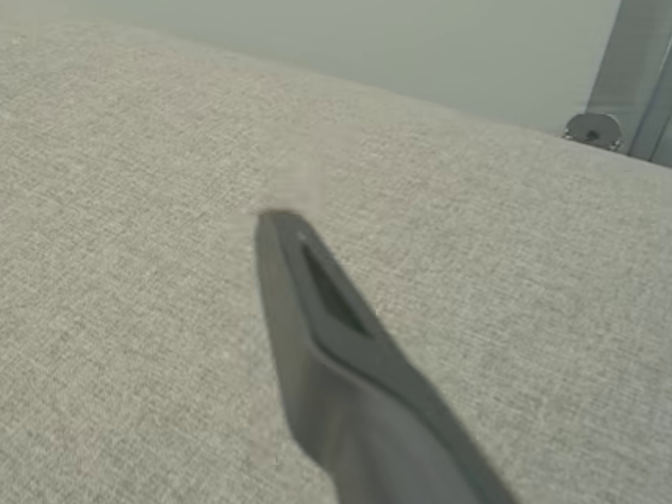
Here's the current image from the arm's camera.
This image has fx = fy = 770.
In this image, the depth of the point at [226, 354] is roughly 21.5 centimeters.
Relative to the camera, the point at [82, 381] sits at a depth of 20.1 centimeters.
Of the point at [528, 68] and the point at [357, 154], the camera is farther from the point at [528, 68].
